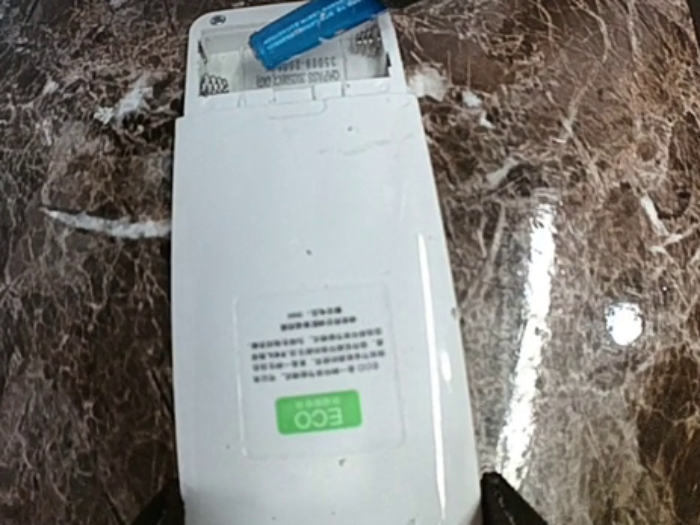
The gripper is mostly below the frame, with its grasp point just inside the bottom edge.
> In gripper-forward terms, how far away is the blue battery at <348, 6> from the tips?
It's 54 millimetres.
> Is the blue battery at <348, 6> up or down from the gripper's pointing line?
Move up.
